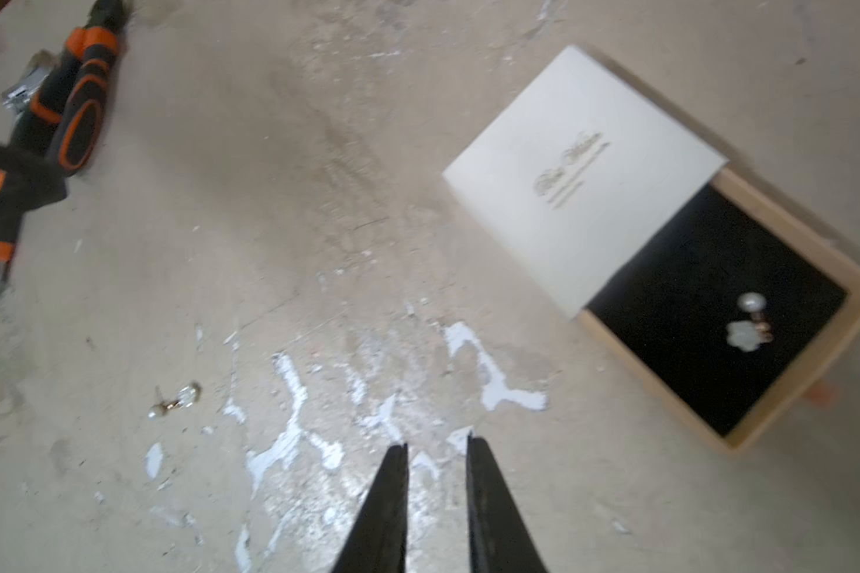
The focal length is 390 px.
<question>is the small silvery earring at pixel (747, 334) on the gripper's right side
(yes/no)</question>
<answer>yes</answer>
